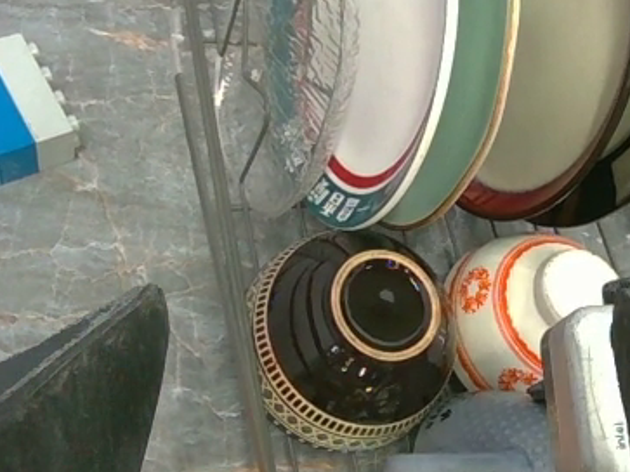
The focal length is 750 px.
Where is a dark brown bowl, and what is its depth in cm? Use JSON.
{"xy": [353, 337], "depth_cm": 32.4}
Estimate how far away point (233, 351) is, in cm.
39.0
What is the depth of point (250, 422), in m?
0.374
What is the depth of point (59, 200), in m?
0.391
